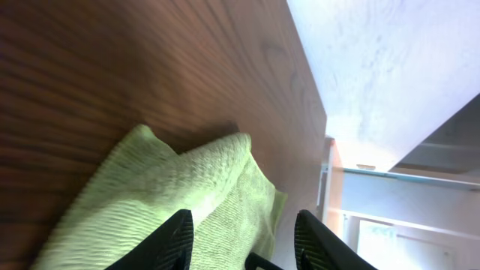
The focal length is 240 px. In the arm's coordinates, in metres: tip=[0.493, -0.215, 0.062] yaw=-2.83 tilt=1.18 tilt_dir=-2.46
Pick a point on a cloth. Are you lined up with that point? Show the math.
Cloth: pixel (148, 182)
Going straight down, the gripper lands at: (121, 195)
Gap right in the image ~ 0.015 m
Gap up in the image ~ 0.004 m
Image right, in the arm's axes = (cos(yaw), sin(yaw)) = (cos(-2.83), sin(-2.83)) = (-0.952, -0.307)
Image up, in the arm's axes = (-sin(yaw), cos(yaw)) = (0.307, -0.952)
Move = gap right * image right + gap up * image up = 0.015 * (-0.952, -0.307) + 0.004 * (0.307, -0.952) = (-0.013, -0.008) m
New position = tip + move = (0.493, -0.215) + (-0.013, -0.008) = (0.480, -0.223) m
Distance to move = sqrt((-0.013)**2 + (-0.008)**2) = 0.015 m
Lined up (within 0.02 m)? 0.015 < 0.02, so yes
